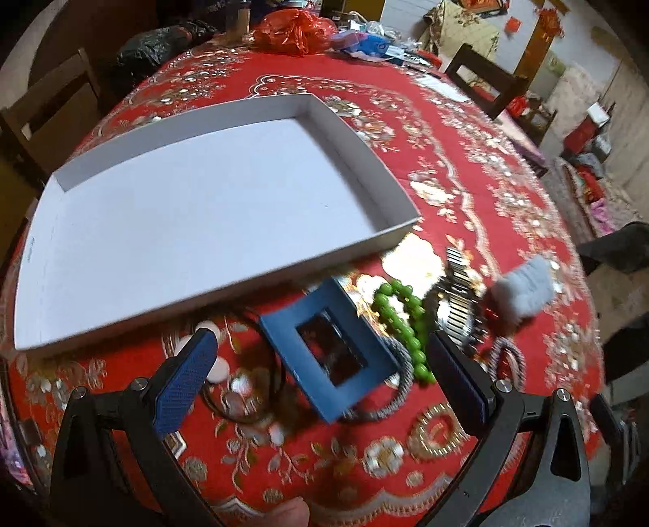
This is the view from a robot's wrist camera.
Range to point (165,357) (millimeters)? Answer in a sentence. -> Point (165,357) sits 129 mm from the camera.
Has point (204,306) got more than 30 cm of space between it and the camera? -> No
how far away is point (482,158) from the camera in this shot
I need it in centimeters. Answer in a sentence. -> Point (482,158) lies at roughly 31.6 cm from the camera.
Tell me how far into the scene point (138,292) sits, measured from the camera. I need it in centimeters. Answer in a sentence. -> Point (138,292) sits 14.3 cm from the camera.
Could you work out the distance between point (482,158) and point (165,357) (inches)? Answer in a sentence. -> Point (165,357) lies at a distance from point (482,158) of about 18.4 in.
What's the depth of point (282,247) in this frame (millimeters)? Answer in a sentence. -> The camera sees point (282,247) at a depth of 178 mm.
